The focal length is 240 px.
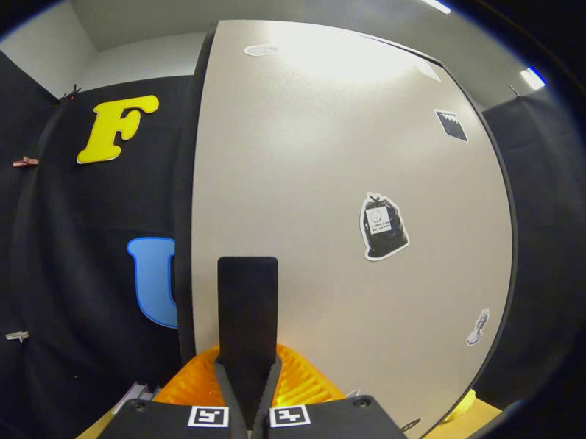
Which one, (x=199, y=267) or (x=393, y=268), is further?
(x=393, y=268)

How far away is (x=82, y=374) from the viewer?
0.351m

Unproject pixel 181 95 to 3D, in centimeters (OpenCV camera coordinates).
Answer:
(-35.4, -49.9, 64.4)

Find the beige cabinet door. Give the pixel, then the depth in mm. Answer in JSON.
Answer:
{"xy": [334, 187], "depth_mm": 181}

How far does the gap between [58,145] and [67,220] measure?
0.350 meters

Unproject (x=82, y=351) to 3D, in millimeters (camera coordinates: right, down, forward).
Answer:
(-612, 450, 380)

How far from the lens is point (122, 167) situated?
1.776 feet

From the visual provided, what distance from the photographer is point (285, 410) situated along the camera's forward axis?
0.059 meters

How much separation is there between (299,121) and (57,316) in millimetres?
835

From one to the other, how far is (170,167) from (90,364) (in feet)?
2.468

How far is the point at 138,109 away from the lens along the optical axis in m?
0.595

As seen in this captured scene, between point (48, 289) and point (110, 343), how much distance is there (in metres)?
0.281

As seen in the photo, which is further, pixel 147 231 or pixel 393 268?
pixel 147 231

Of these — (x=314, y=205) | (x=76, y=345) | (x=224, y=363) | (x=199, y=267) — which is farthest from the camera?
(x=76, y=345)

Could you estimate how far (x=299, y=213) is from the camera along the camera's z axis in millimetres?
171

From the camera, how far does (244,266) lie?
0.386 ft

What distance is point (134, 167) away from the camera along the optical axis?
1.809ft

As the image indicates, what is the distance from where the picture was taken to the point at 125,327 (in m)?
0.452
